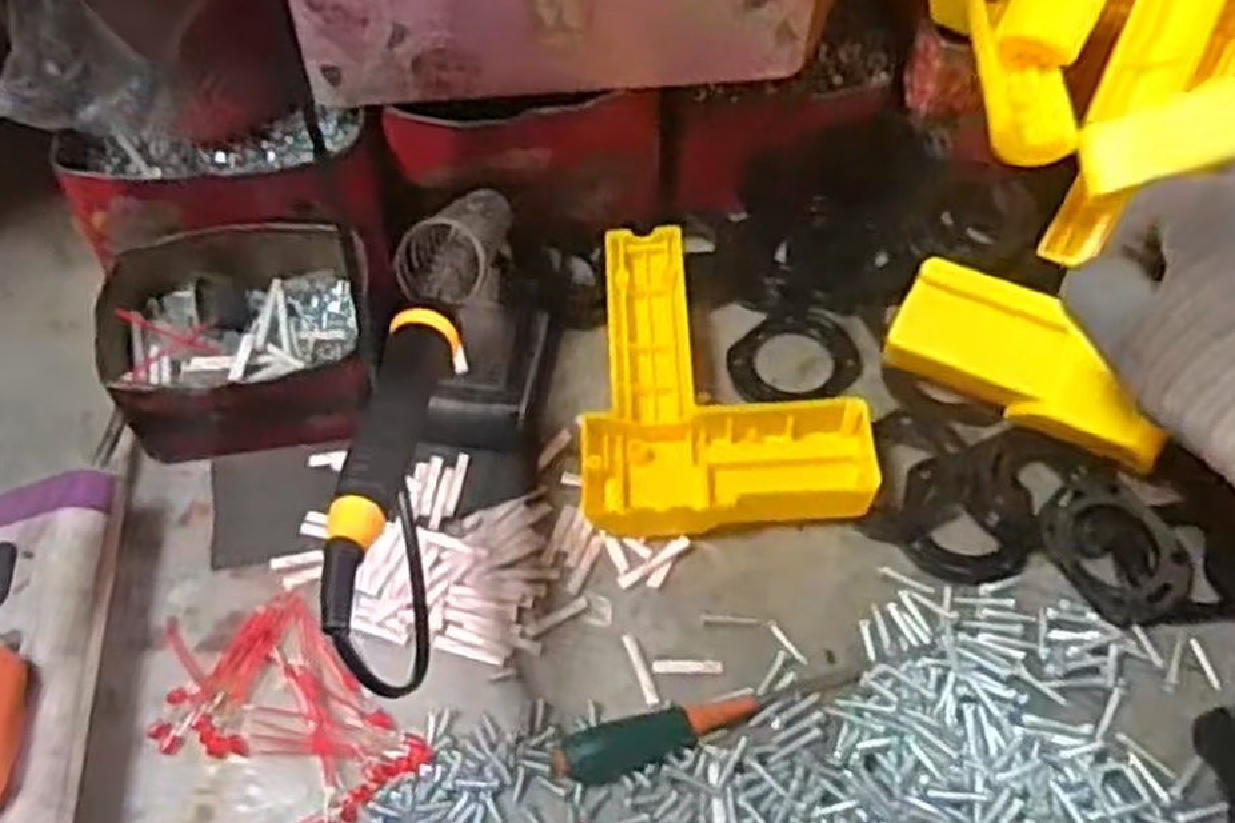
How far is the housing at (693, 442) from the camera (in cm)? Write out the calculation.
Opposite edges: (677, 227), (677, 538)
True span parallel to the image plane: about 13.5 cm
Span in pixels = 538 - 227 = 311 px
Focal length: about 1050 px
Distance from the camera = focal length * true span / span in pixels = 1050 * 13.5 / 311 = 45.6 cm
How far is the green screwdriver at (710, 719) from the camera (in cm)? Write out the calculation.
Opposite edges: (561, 779), (847, 671)
True span parallel to the image plane: about 11.3 cm
Span in pixels = sqrt((847 - 561)^2 + (779 - 671)^2) = 306 px
Distance from the camera = focal length * true span / span in pixels = 1050 * 11.3 / 306 = 38.8 cm
